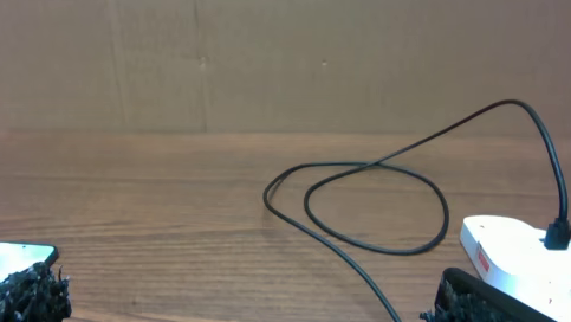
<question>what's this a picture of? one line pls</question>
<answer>A looped black cable on a wood-grain surface, connected to a white block on the right, seen between dark gripper fingers.</answer>
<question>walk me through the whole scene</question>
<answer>A black cable lies in a loose loop on a brown wood-grain surface, with one end rising and plugging into a white block at the right. A pale flat item with a dark edge is partly in view at the left, and dark gripper fingers show at the bottom corners. Behind it all is a plain tan wall or panel.</answer>
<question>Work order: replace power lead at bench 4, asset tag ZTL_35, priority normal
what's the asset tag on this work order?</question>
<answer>The asset tag is ZTL_35.</answer>
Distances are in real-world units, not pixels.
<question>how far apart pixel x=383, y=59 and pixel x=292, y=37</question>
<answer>around 13.7 centimeters</answer>
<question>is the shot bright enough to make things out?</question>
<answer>Yes, the lighting is fairly even and bright enough to see everything clearly.</answer>
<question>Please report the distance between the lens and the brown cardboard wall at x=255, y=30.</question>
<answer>around 56.1 centimeters</answer>
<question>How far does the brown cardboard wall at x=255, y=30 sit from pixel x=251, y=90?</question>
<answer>around 9.3 centimeters</answer>
